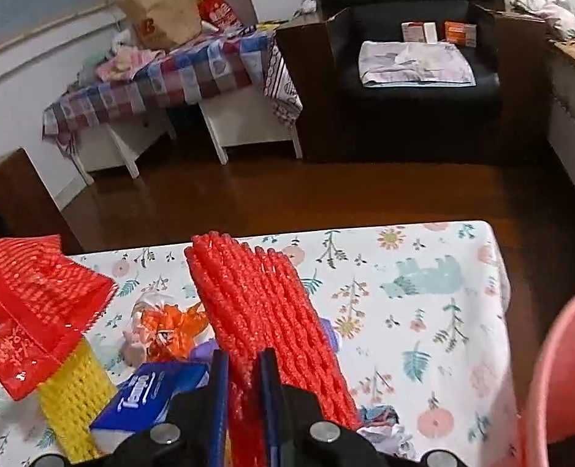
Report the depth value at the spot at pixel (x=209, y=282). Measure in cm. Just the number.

13.5

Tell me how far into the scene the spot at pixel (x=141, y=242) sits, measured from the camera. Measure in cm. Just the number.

133.3

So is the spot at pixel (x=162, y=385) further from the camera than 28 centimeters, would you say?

No

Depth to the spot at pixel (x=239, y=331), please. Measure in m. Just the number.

0.121

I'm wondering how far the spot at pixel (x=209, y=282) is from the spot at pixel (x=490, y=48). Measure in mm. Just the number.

1317

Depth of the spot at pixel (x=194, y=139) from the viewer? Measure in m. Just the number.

1.991

